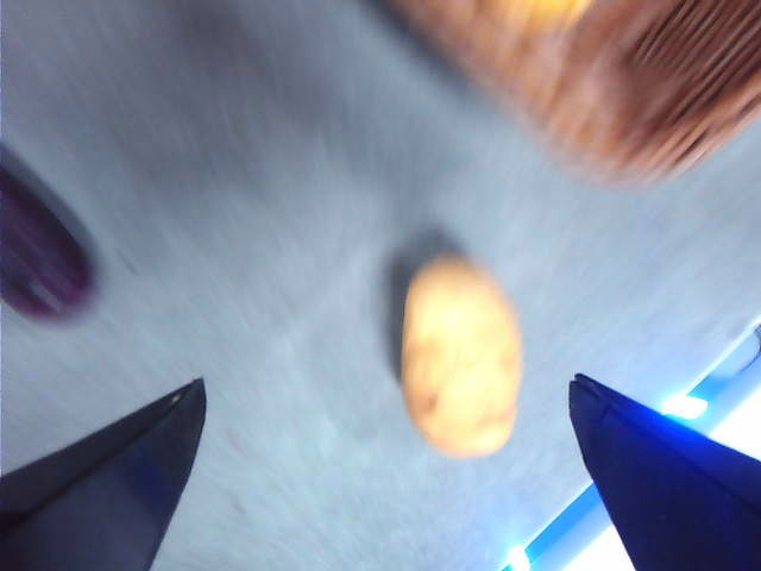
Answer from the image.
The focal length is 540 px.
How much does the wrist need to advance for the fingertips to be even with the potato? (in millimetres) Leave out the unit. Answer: 96
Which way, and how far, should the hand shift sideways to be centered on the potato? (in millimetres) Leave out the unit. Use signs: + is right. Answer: 31
